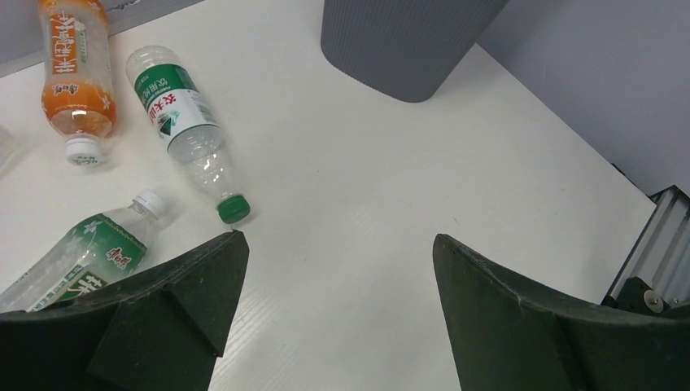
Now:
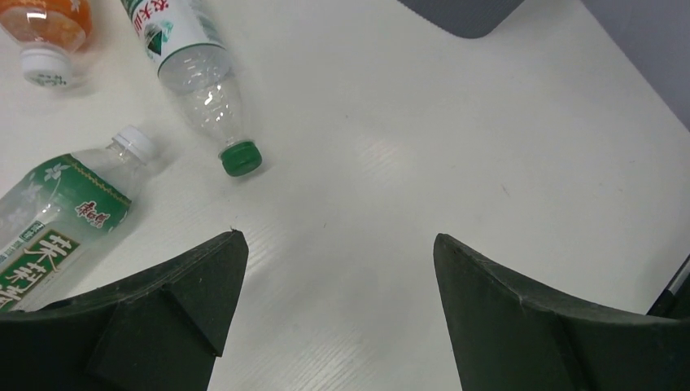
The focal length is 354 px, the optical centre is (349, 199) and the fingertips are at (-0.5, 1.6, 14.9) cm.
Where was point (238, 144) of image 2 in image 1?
[231, 197]
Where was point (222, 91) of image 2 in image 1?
[217, 159]
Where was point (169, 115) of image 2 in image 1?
[176, 180]
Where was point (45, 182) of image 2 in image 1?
[84, 234]
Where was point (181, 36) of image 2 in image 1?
[185, 120]
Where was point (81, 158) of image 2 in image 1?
[111, 215]
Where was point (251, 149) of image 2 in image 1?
[241, 201]
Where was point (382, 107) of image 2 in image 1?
[346, 162]
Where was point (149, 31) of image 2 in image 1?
[161, 119]
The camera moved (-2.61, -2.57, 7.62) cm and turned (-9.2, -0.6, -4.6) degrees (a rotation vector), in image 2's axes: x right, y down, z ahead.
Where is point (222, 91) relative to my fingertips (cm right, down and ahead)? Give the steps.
Same point in image 1: (217, 159)
Lens distortion: small
Without the rotation = (217, 159) rotated by (9.2, 0.6, 4.6) degrees = (223, 89)
Parallax in y = 89 - 91 = -2 px, too small to triangulate
Estimated depth: about 29.8 cm
Right of the camera = (x - centre x) * depth / focal length = (222 - 349) * 29.8 / 354 = -10.7 cm
Down from the camera = (y - centre y) * depth / focal length = (91 - 199) * 29.8 / 354 = -9.1 cm
Offset = (right, down, depth) - fingertips = (-10.7, -9.1, 29.8) - (-0.5, 1.6, 14.9) = (-10.2, -10.7, 14.9) cm
Between the fingers? no
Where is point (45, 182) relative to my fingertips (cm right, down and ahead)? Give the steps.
Same point in image 1: (84, 234)
Lens distortion: small
Without the rotation = (84, 234) rotated by (9.2, 0.6, 4.6) degrees = (90, 156)
Parallax in x = 90 - 45 = 45 px
Pixels from centre = 90 - 349 = -259 px
Depth = (focal length * move right - pixels from centre * move ahead) / parallax = (354 * (-2.61) - (-259) * 7.62) / 45 = (-923.94 - (-1973.58)) / 45 = 1049.64 / 45 = 23.3 cm
Right of the camera: about -20.3 cm
Down from the camera: about -1.2 cm
Offset = (right, down, depth) - fingertips = (-20.3, -1.2, 23.3) - (-0.5, 1.6, 14.9) = (-19.8, -2.8, 8.4) cm
Between the fingers? no
